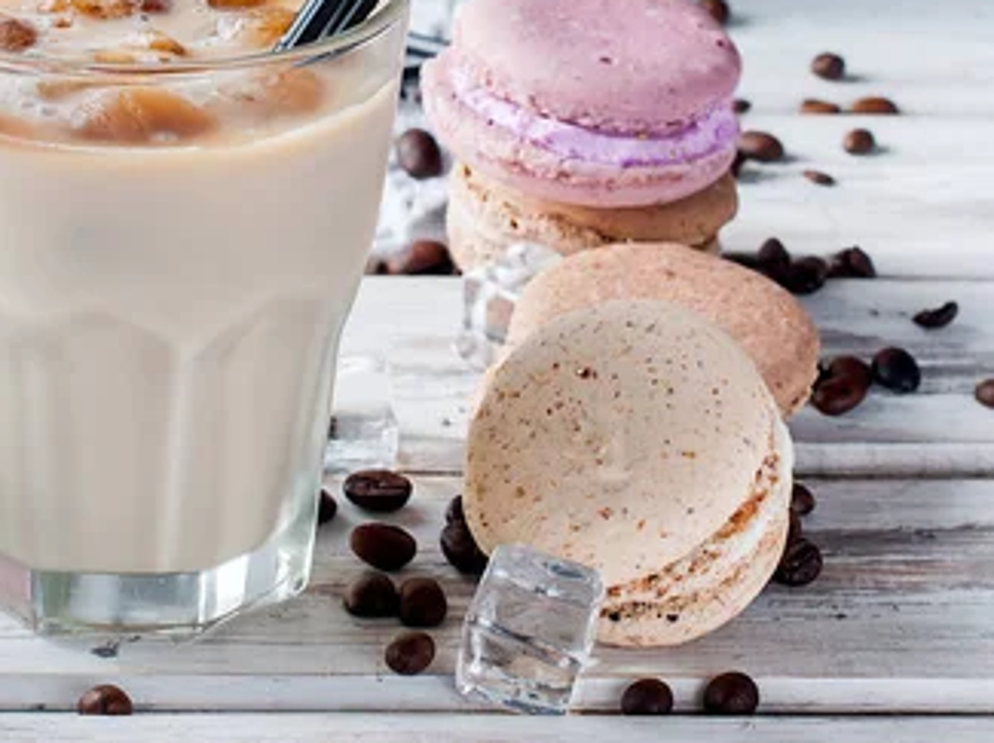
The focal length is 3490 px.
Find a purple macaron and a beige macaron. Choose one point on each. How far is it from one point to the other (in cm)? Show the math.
Purple macaron: at (588, 90), depth ≈ 52.7 cm
Beige macaron: at (634, 463), depth ≈ 45.5 cm
Gap across the image ≈ 5.0 cm
Depth gap = 52.7 − 45.5 = 7.2 cm
Distance = √(gap across the image² + depth gap²) = √(5.0² + 7.2²) = 8.8 cm
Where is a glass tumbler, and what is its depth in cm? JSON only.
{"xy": [117, 264], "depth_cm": 42.8}
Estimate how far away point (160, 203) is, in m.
0.423
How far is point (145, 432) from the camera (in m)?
0.445
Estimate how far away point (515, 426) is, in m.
0.464
